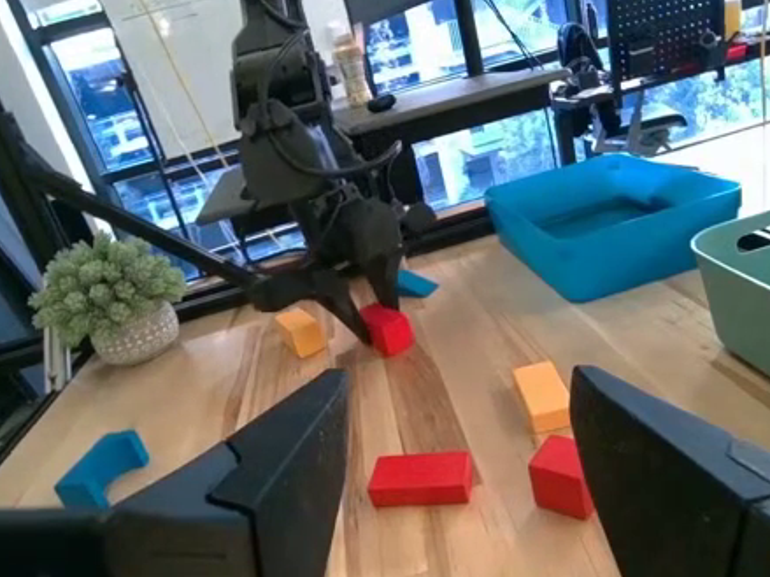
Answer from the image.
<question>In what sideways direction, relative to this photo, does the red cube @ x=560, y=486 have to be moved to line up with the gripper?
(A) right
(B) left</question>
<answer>(B)</answer>
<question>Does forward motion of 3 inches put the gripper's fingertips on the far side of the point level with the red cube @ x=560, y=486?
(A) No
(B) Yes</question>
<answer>(A)</answer>
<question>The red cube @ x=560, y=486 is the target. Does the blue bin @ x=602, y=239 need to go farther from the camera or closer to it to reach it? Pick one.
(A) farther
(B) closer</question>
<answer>(B)</answer>
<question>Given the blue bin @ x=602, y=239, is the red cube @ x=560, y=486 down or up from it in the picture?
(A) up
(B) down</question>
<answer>(B)</answer>
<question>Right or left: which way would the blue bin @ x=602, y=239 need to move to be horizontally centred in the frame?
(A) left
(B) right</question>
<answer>(A)</answer>
